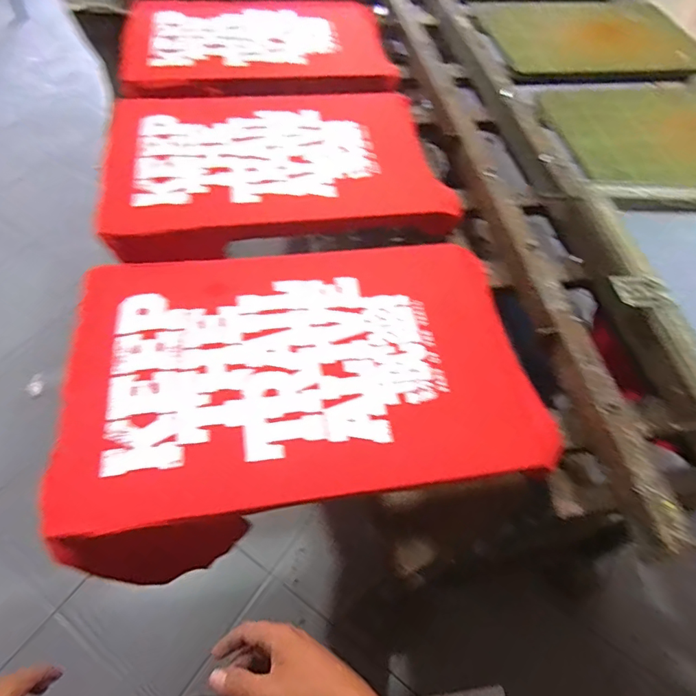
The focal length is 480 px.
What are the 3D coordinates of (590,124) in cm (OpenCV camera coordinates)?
(52.7, -48.5, 104.2)

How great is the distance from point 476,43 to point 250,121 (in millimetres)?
619

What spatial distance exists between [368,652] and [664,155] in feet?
4.394

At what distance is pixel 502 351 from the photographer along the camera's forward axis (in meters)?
0.726

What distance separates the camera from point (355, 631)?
1241 mm

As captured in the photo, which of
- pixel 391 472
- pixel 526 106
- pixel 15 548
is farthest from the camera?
pixel 15 548

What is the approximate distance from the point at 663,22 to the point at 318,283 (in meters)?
1.252

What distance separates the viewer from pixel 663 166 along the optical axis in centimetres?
98.6

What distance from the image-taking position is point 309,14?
1278mm

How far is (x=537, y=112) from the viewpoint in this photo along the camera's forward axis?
1.044 meters

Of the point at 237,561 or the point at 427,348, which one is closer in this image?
the point at 427,348

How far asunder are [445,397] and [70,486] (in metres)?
0.476

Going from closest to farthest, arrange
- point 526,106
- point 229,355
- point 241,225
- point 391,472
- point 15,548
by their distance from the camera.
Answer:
point 391,472, point 229,355, point 241,225, point 526,106, point 15,548

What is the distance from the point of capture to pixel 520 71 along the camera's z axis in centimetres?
117.0

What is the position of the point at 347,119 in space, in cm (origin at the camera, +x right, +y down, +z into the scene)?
(-0.1, -47.7, 100.2)

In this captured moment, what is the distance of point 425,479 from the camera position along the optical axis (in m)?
0.592

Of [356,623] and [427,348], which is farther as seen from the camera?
[356,623]

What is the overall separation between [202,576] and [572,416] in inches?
44.28

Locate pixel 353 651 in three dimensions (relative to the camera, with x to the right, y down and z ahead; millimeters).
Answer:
(15, 774, 1222)

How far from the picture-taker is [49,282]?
69.66 inches

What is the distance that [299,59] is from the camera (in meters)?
1.141

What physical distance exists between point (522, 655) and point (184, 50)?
1740 millimetres
